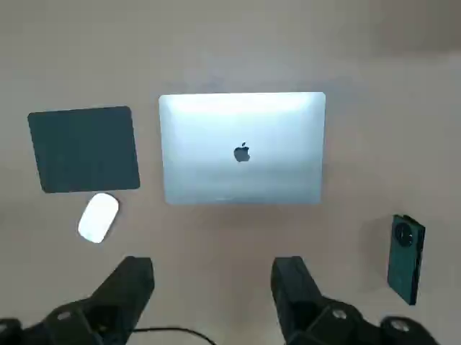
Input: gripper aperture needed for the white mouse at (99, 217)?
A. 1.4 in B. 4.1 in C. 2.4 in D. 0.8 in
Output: C. 2.4 in
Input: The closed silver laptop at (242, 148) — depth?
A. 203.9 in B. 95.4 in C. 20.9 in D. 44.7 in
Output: C. 20.9 in
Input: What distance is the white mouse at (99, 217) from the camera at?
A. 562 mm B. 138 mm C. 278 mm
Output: A. 562 mm
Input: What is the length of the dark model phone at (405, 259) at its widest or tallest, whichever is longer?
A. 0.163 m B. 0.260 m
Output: A. 0.163 m
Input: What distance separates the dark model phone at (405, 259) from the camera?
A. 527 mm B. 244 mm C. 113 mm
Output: A. 527 mm
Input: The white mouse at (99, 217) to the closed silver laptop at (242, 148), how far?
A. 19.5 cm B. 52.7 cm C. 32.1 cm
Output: C. 32.1 cm
